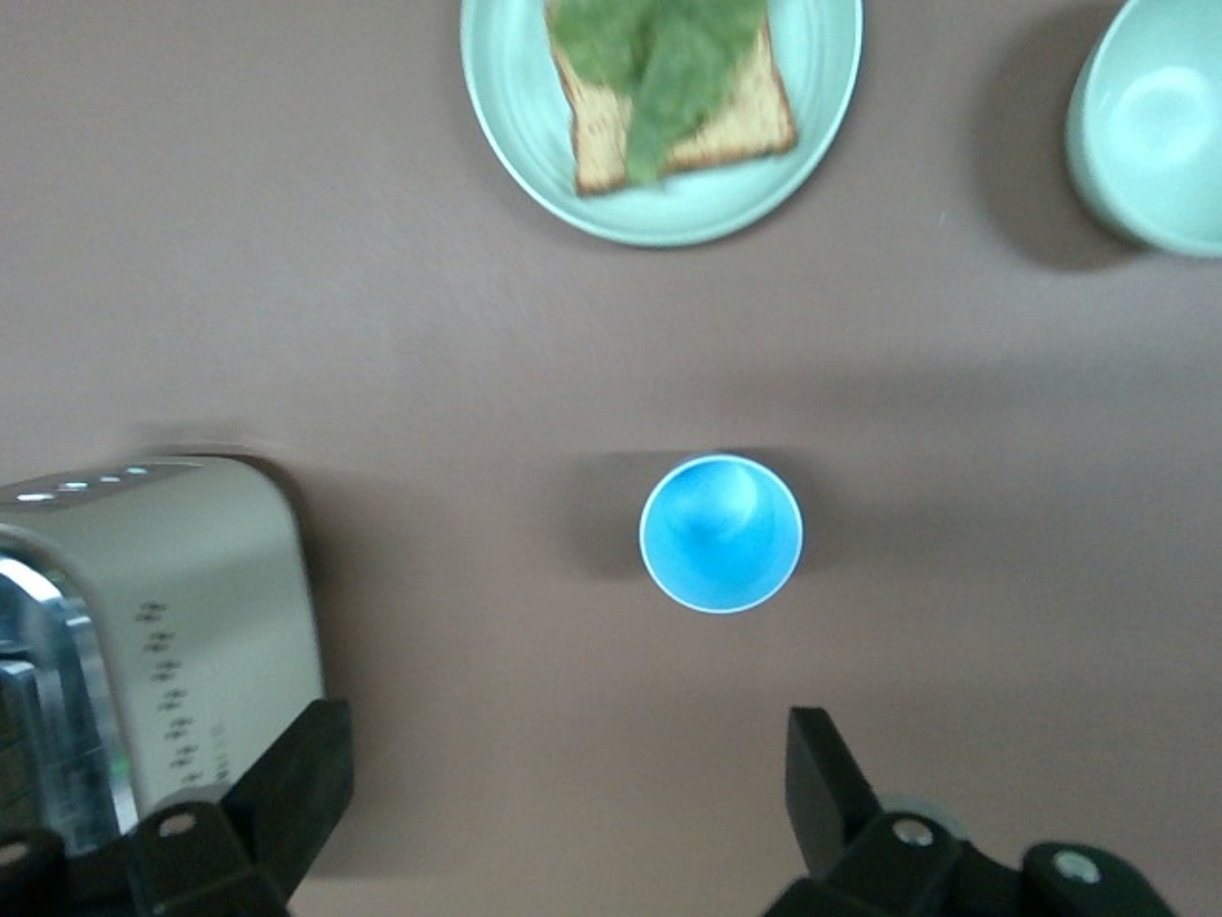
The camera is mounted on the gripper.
Question: Would the robot find the cup seen at x=718, y=520 narrow enough for its fingers, which open to 50mm?
1) No
2) Yes
Answer: 1) No

Question: Which horizontal direction in the frame leads the cup seen at x=718, y=520 to the green bowl seen at x=1142, y=125?
1) right
2) left
Answer: 1) right

Question: Relative to where the cup seen at x=718, y=520 is in the frame, is the green bowl seen at x=1142, y=125 up or down?
1) up
2) down
Answer: 1) up

